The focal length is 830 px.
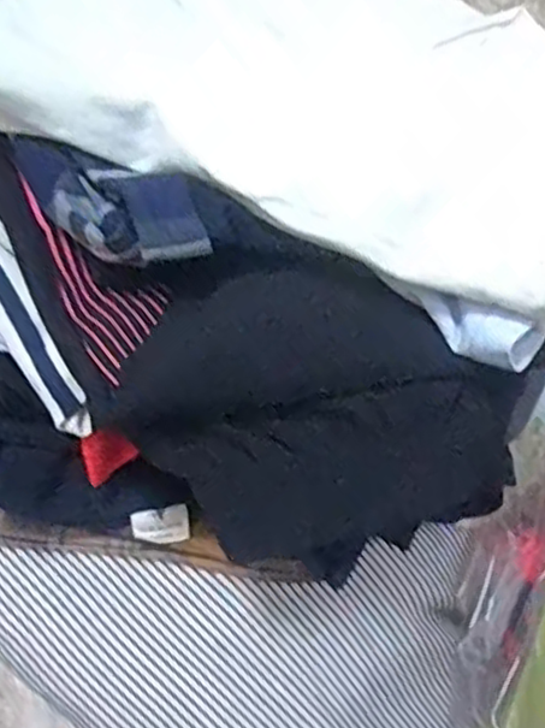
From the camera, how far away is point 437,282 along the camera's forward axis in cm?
32.1

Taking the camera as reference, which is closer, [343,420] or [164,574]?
[343,420]

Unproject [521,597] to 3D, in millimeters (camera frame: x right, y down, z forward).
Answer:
(135, 126, 437)

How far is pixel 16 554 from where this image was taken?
40.4 cm

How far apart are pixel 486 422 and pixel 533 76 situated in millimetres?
152

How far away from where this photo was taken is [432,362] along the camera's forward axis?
0.33 metres

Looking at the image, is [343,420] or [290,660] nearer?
[343,420]

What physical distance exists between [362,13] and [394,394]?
189 mm

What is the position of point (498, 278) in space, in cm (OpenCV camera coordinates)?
(8.4, -3.1, 31.5)

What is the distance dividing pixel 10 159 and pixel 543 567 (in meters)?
0.34

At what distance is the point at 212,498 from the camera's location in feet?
1.08

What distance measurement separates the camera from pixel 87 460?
36.8cm

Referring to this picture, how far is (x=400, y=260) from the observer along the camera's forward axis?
12.63 inches

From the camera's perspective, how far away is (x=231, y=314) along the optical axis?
1.078 feet

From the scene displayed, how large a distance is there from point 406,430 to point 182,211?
12.4 centimetres

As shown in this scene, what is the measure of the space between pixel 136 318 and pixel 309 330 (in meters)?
0.07

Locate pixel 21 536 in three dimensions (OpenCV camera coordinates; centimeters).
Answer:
(-12.2, 8.4, 40.0)

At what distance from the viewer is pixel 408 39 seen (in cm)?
40.4

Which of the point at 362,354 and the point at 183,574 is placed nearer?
the point at 362,354

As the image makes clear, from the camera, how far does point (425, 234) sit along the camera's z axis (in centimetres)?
32.0

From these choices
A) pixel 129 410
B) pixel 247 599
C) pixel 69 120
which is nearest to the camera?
pixel 129 410

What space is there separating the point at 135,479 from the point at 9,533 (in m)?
0.07

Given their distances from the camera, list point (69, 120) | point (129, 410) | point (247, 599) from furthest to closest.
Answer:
point (247, 599) → point (69, 120) → point (129, 410)
